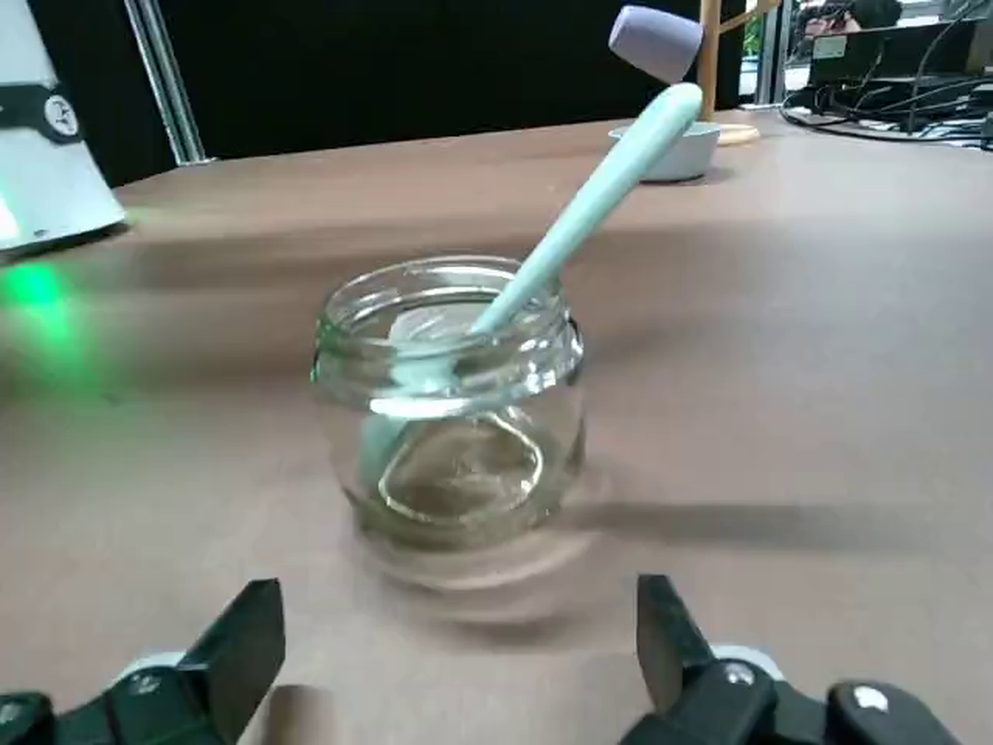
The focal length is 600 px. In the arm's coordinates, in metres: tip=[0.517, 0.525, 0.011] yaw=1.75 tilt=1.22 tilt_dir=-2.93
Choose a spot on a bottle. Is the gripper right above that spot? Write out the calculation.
Bottle: pixel (450, 410)
Spot straight below the gripper: (470, 614)
Offset right in the image ≈ 0.000 m
Offset up in the image ≈ 0.022 m
Image right, in the arm's axes = (cos(yaw), sin(yaw)) = (cos(1.75), sin(1.75)) = (-0.178, 0.984)
Image up, in the arm's axes = (-sin(yaw), cos(yaw)) = (-0.984, -0.178)
Move = offset right × image right + offset up × image up = 0.000 × (-0.178, 0.984) + 0.022 × (-0.984, -0.178) = (-0.022, -0.004) m
Goal = tip + move = (0.517, 0.525) + (-0.022, -0.004) = (0.495, 0.521) m
Length of the move = √((-0.022)² + (-0.004)²) = 0.022 m
Lined up (within 0.02 m)? 0.022 ≥ 0.02, so no
